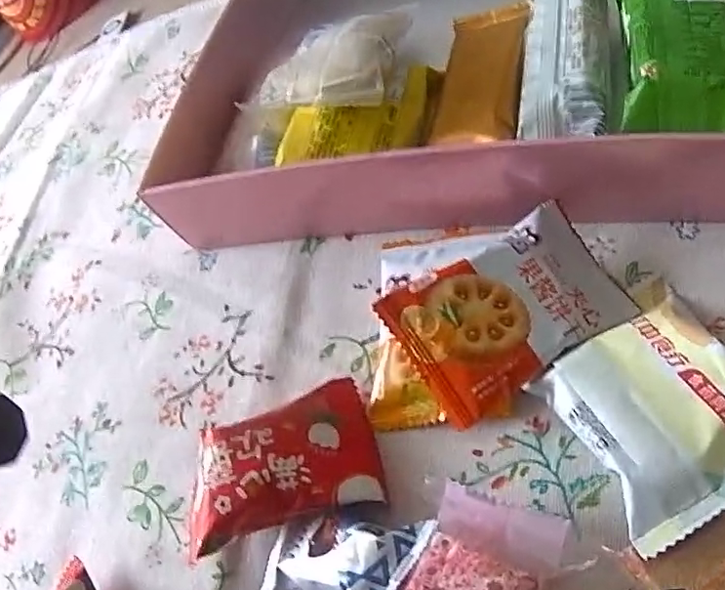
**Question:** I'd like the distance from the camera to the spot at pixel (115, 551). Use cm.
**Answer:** 25.5cm

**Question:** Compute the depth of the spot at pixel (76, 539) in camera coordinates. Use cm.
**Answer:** 26.7cm

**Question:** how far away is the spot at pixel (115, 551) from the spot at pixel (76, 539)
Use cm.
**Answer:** 2.4cm

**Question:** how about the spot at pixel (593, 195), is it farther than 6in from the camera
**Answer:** Yep

